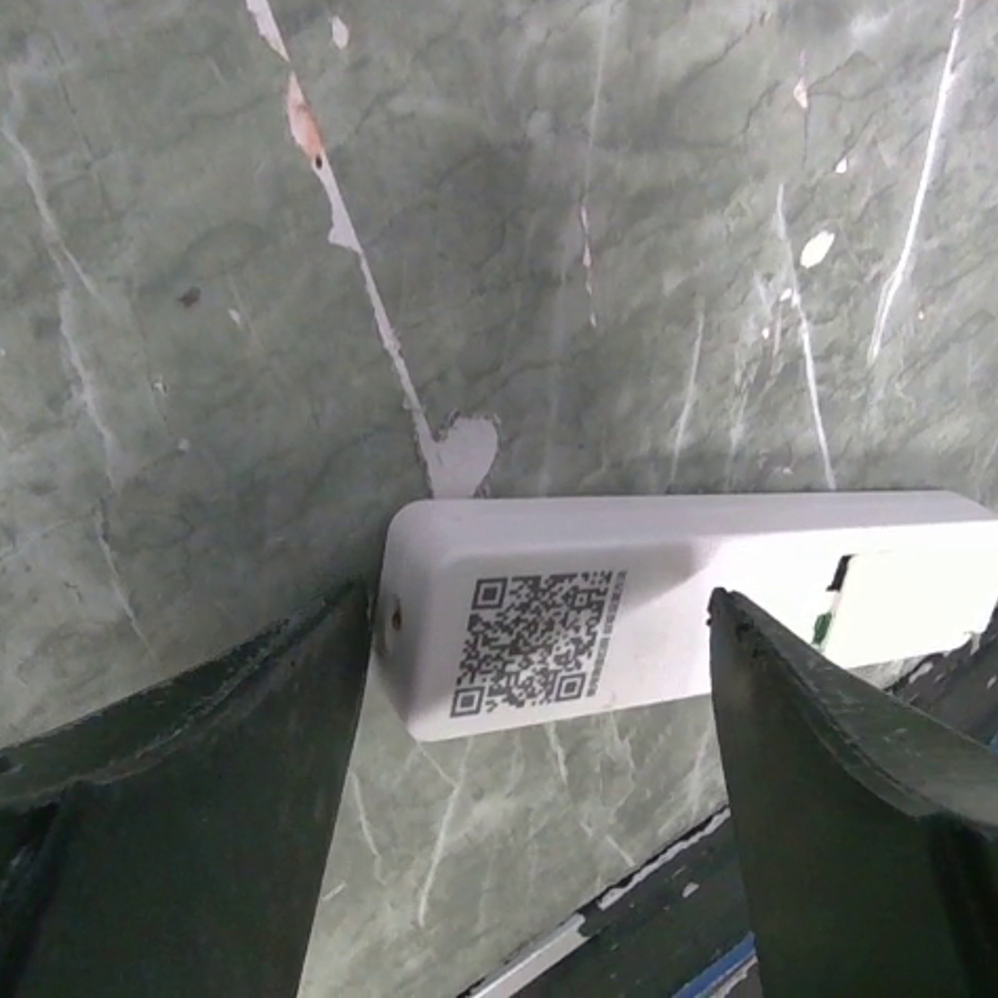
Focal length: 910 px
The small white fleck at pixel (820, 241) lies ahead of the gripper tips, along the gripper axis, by 2.7 in.
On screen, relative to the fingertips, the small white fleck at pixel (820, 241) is higher.
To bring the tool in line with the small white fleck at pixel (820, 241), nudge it right.
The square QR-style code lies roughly 0.2 in from the fingertips.
